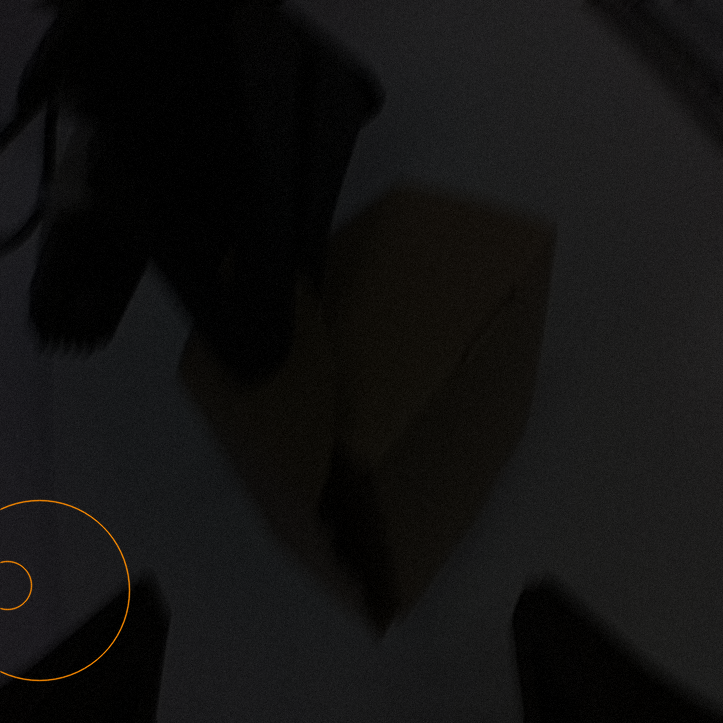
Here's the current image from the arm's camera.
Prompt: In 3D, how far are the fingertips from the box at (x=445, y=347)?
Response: About 2.5 inches.

